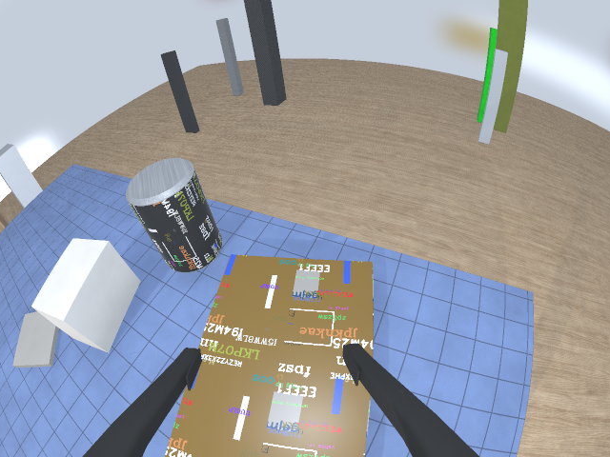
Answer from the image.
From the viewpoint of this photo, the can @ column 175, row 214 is 9.2 in away.
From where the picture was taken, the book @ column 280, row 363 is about 8.0 in away.
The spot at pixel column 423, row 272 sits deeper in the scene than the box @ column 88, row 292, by 2.8 in.
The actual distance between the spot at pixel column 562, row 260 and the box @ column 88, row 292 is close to 74.1 in.
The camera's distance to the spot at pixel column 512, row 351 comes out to 7.8 in.
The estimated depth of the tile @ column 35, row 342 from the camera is 8.3 in.
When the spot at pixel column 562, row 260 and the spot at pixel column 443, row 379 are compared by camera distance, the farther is the spot at pixel column 562, row 260.
